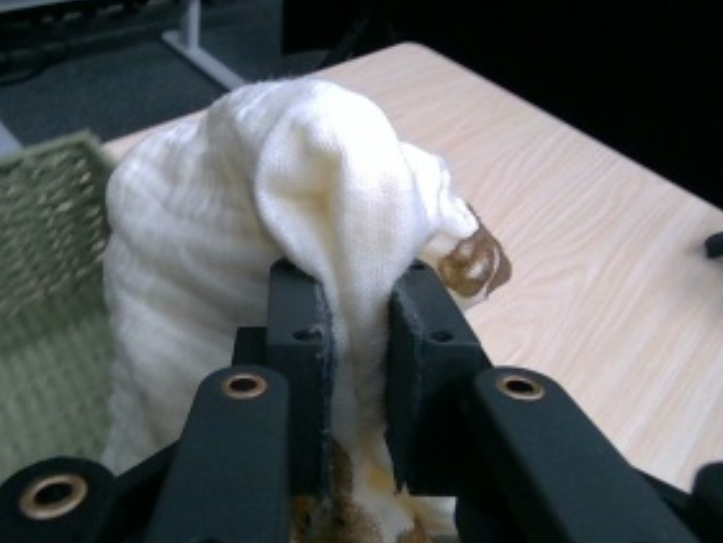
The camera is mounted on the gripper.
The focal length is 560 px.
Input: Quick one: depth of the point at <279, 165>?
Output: The depth is 9.9 cm.
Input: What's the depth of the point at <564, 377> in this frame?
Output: 41.9 cm or so.
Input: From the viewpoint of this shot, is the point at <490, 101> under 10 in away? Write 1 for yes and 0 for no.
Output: 0
